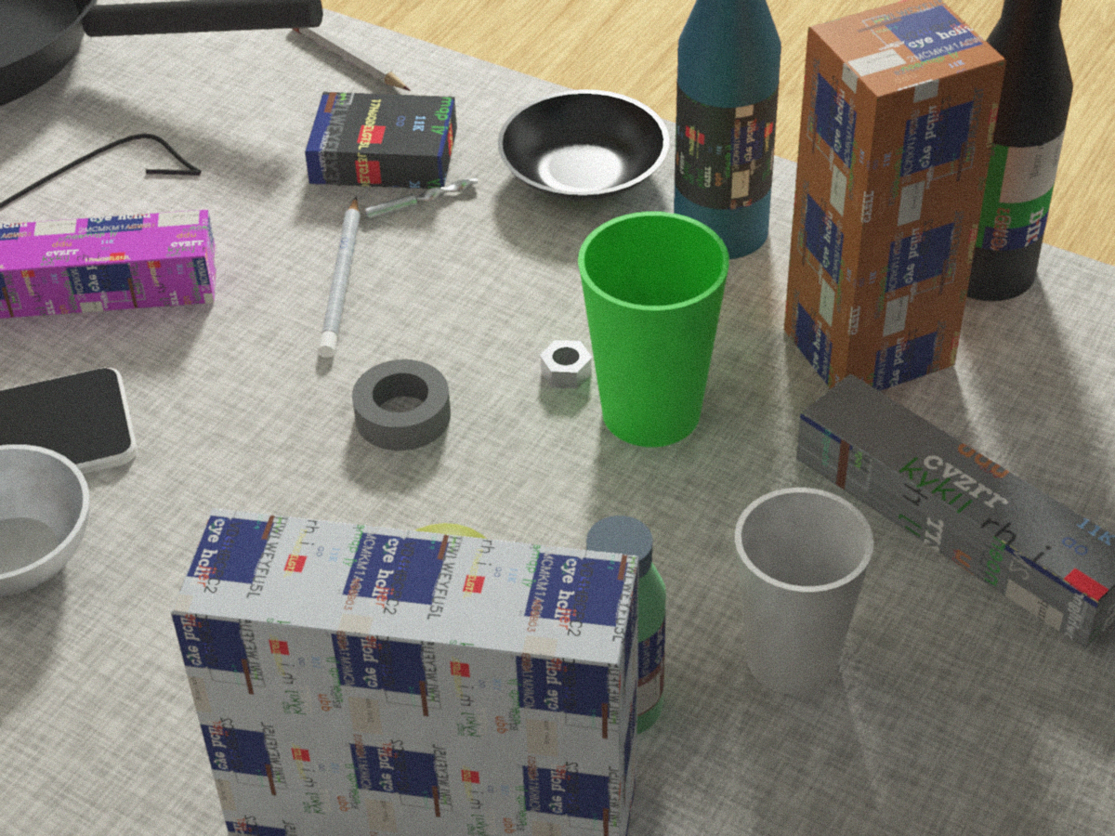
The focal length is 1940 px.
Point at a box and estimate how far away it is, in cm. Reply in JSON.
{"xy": [889, 189], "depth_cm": 100.0}
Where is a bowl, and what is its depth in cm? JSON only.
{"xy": [583, 144], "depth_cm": 127.4}
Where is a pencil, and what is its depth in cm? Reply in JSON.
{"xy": [352, 57], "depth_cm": 134.3}
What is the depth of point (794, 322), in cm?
112.9
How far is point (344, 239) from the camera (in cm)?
120.3
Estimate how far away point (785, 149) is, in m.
2.646
